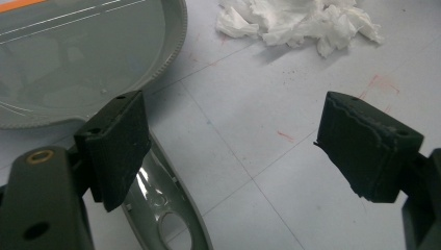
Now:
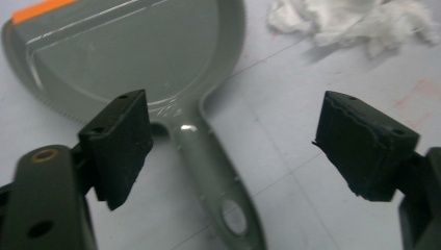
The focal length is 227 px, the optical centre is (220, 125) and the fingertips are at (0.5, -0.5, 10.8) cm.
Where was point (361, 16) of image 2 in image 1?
[305, 14]
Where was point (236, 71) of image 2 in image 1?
[184, 74]
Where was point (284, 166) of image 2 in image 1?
[243, 172]
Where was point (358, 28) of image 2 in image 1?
[304, 27]
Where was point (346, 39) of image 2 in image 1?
[296, 40]
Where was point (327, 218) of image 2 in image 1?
[300, 231]
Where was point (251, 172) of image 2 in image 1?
[204, 182]
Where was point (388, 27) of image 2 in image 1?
[332, 25]
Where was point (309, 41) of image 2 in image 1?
[260, 44]
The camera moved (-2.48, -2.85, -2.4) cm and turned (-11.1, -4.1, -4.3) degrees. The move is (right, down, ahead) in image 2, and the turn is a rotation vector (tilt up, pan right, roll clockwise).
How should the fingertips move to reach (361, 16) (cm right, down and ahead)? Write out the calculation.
Match in image 1: (305, 14)
Lens distortion: small
Without the rotation = (305, 14) rotated by (11.1, 4.1, 4.3) degrees = (348, -43)
Disparity in y = -43 - 16 = -59 px
Pixels from centre = -43 - 125 = -168 px
Depth = (focal length * move down - pixels from centre * move ahead) / disparity = (227 * (-2.85) - (-168) * (-2.4)) / (-59) = (-646.95 - 403.2) / (-59) = -1050.15 / (-59) = 17.8 cm
Right of the camera ~ 11.2 cm
Down from the camera ~ -8.7 cm
Offset = (right, down, depth) - fingertips = (11.2, -8.7, 17.8) - (0.5, -0.5, 10.8) = (10.7, -8.2, 7.0) cm
Would the fingertips close on that exact spot? no
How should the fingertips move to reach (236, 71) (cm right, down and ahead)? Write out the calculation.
Match in image 1: (184, 74)
Lens distortion: small
Without the rotation = (184, 74) rotated by (11.1, 4.1, 4.3) degrees = (205, 24)
Disparity in y = 24 - 71 = -47 px
Pixels from centre = 24 - 125 = -101 px
Depth = (focal length * move down - pixels from centre * move ahead) / disparity = (227 * (-2.85) - (-101) * (-2.4)) / (-47) = (-646.95 - 242.4) / (-47) = -889.35 / (-47) = 18.9 cm
Right of the camera = (x - centre x) * depth / focal length = (236 - 220) * 18.9 / 227 = 1.3 cm
Down from the camera = (y - centre y) * depth / focal length = (71 - 125) * 18.9 / 227 = -4.5 cm
Offset = (right, down, depth) - fingertips = (1.3, -4.5, 18.9) - (0.5, -0.5, 10.8) = (0.8, -4.0, 8.1) cm
Would the fingertips close on that exact spot? no
